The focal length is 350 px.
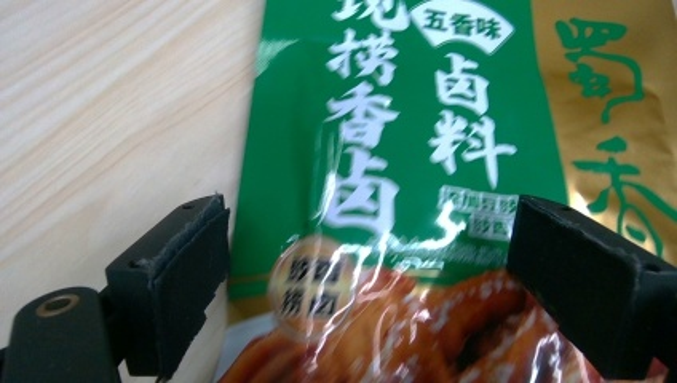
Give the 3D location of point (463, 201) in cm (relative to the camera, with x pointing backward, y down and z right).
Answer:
(-9.5, 0.3, 3.4)

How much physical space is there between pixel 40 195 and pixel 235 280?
7.3cm

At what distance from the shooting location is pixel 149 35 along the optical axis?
0.429 ft

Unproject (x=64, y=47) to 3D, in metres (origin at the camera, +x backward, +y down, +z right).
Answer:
(-0.128, -0.054, -0.102)

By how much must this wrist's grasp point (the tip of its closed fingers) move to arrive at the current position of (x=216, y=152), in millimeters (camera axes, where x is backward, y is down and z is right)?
(-2, -21, -50)

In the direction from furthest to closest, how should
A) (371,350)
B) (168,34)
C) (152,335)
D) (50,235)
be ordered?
(168,34)
(50,235)
(371,350)
(152,335)

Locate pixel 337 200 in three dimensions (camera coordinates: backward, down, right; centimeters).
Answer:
(-9.4, 0.2, 0.0)

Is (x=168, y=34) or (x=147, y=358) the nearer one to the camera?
(x=147, y=358)

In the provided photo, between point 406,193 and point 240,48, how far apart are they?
86 millimetres

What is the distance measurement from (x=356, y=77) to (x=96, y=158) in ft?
0.29

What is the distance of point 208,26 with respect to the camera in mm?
133

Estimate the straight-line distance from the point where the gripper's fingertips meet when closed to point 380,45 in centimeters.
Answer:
5.6

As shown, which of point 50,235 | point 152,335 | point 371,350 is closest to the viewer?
point 152,335

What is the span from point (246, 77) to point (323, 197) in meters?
0.06

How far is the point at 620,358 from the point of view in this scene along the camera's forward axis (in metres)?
0.06

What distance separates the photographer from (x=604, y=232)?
69 millimetres

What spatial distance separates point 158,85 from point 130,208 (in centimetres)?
4.6

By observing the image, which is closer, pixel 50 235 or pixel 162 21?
pixel 50 235

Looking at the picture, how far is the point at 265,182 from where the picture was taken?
0.10m

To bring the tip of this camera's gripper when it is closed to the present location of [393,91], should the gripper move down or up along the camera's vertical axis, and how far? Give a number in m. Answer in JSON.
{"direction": "up", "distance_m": 0.038}

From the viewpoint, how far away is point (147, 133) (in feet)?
0.38

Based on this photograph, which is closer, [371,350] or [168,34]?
[371,350]

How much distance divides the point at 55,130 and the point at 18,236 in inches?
1.44

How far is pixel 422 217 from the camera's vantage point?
0.09 metres

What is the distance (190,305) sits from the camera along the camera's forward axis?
7.2cm

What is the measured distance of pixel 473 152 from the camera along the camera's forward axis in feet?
0.33

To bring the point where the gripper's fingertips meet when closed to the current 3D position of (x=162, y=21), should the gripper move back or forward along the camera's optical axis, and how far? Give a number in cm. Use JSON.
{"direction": "forward", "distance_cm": 2.0}
